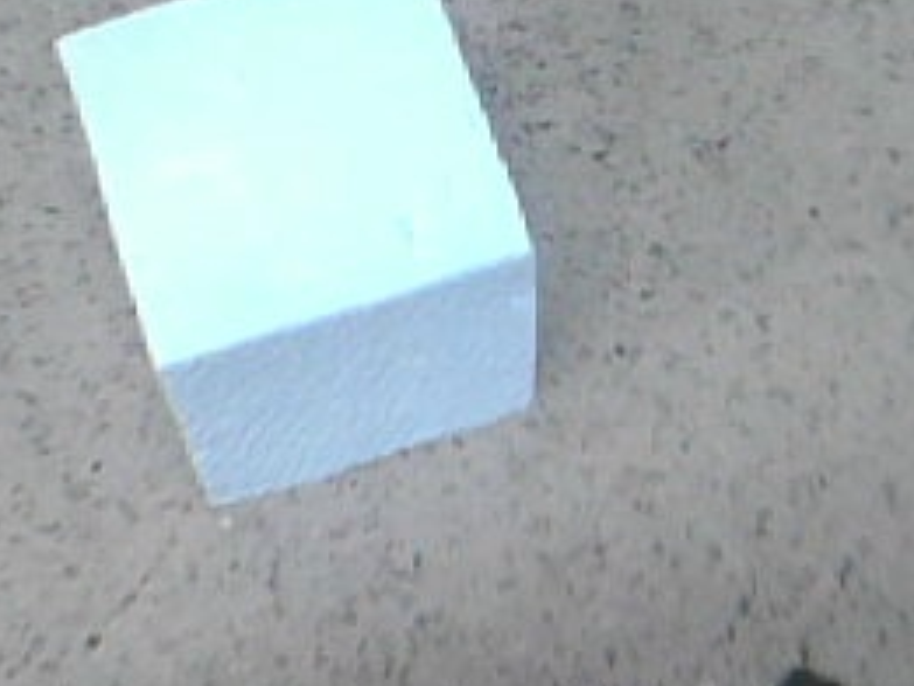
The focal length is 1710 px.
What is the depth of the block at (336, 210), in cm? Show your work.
Real size ≈ 5.8 cm
Edges: (126, 277), (500, 159)
Apparent size = √((500 − 126)² + (277 − 159)²) = 392 px
Distance = focal length × real size ÷ apparent size = 1710 × 5.8 ÷ 392 = 25.3 cm
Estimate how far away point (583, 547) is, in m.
0.295
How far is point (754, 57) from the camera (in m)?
0.326
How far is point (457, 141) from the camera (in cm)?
25.7
